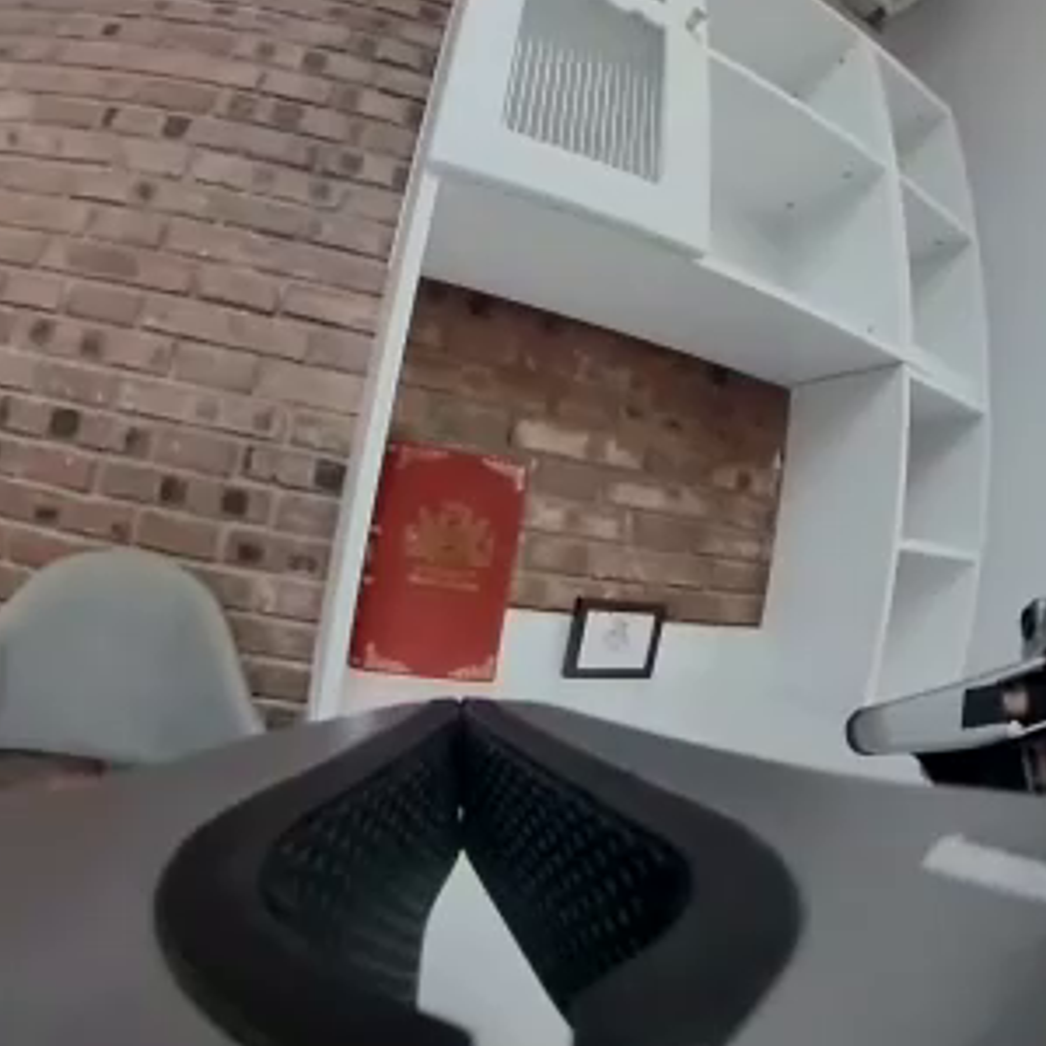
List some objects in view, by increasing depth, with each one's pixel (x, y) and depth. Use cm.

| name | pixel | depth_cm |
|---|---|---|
| red book | [446, 526] | 62.0 |
| white desk | [722, 687] | 77.5 |

